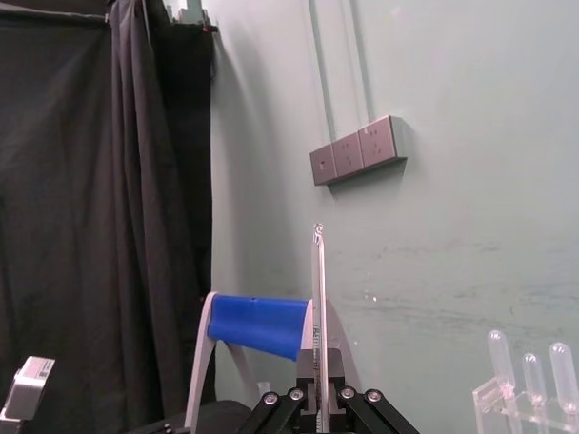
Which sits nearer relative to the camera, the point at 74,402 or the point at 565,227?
the point at 565,227

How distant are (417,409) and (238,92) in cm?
109.1

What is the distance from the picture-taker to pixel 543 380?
12.06 inches

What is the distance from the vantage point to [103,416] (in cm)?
110.0

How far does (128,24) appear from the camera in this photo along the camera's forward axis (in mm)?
1126

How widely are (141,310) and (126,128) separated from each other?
525mm

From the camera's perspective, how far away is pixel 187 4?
147.9 centimetres

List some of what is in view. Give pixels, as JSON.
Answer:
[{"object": "thermometer", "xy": [318, 313]}]

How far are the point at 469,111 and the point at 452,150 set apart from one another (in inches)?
2.85

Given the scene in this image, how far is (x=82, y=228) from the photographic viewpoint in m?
1.178

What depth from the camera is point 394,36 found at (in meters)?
0.770

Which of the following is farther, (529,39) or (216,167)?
(216,167)

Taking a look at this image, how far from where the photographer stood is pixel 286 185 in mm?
1112

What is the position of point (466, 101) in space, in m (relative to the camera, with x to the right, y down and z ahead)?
(0.312, -0.204, 0.657)

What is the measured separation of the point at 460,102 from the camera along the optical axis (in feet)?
2.187

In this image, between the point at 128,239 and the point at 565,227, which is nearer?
the point at 565,227

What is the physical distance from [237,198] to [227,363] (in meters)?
0.607

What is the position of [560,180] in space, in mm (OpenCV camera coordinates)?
(402, -55, 546)
